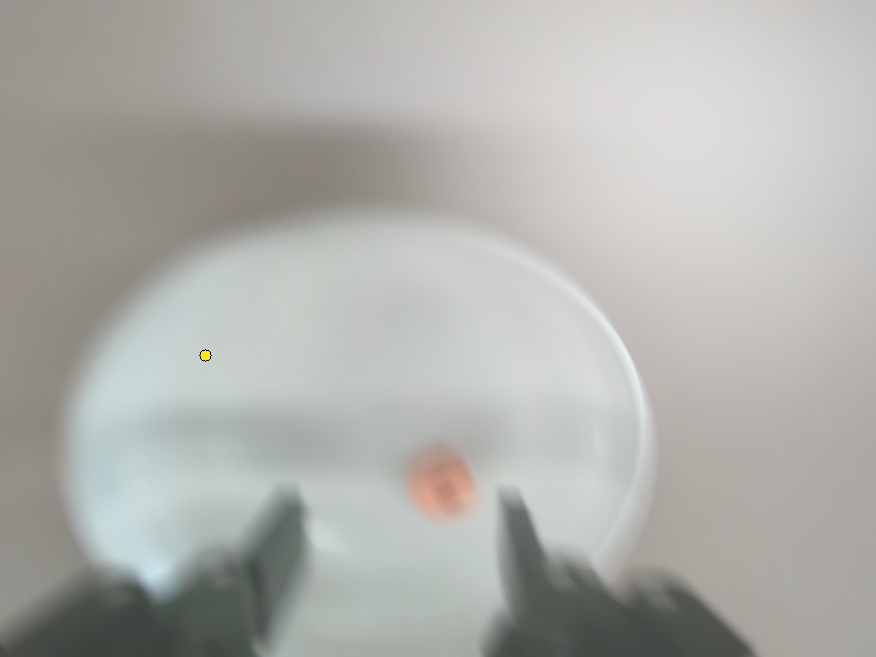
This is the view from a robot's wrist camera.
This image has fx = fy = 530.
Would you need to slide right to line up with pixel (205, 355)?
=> no
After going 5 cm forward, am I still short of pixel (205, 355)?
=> no
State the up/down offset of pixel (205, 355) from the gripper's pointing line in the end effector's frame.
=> In the gripper's frame, pixel (205, 355) sits relative to its pointing line, up or down, at 4.9 cm up.
